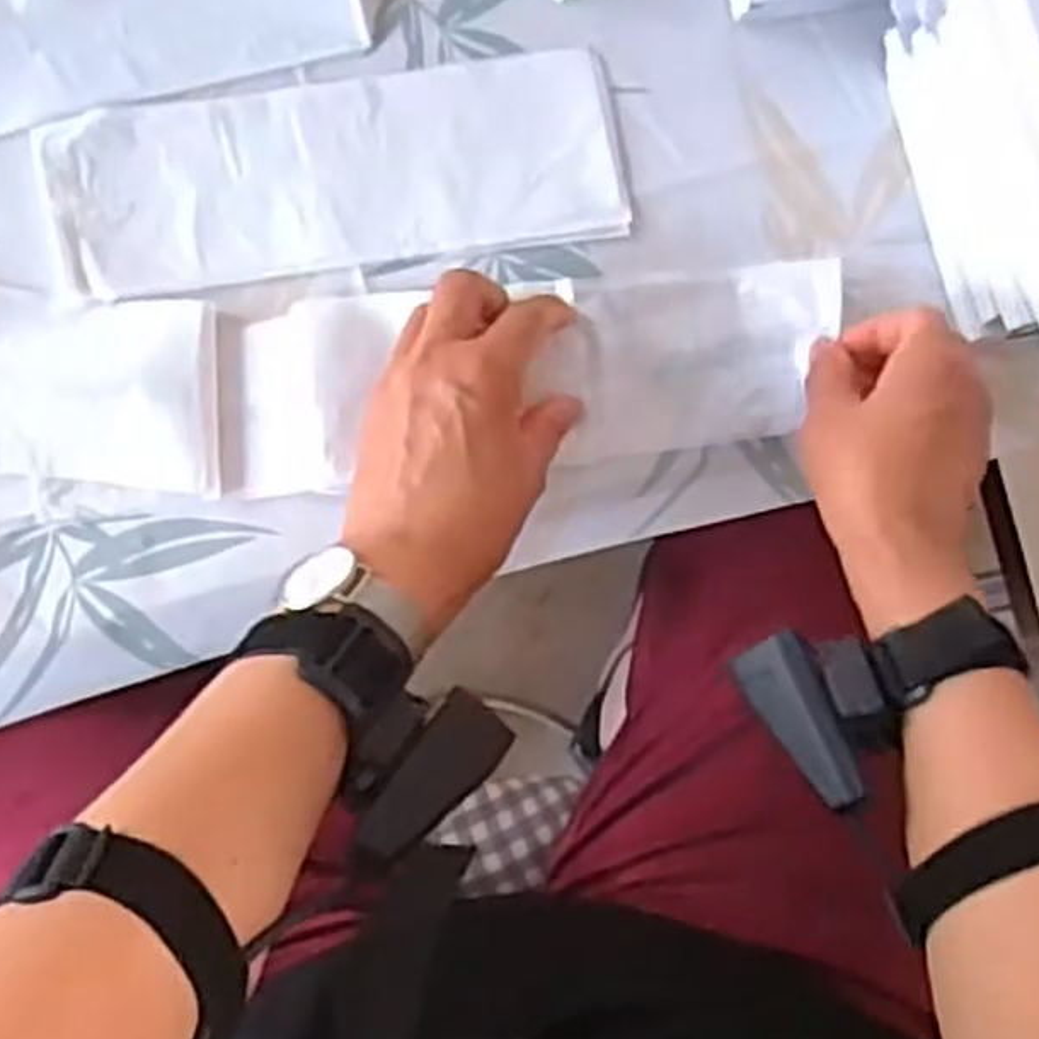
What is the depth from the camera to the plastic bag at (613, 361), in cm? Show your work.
Opposite edges: (242, 375), (841, 328)
True span across the line of sight ≈ 27.4 cm
Apparent span = √((841 − 242)² + (375 − 328)²) = 601 px
Focal length ≈ 1220 px
Distance from the camera = focal length × true span / apparent span = 1220 × 27.4 / 601 = 55.6 cm
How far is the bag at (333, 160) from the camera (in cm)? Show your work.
Opposite edges: (50, 212), (620, 137)
True span across the line of sight ≈ 25.7 cm
Apparent span = √((620 − 50)² + (212 − 137)²) = 575 px
Distance from the camera = focal length × true span / apparent span = 1220 × 25.7 / 575 = 54.5 cm
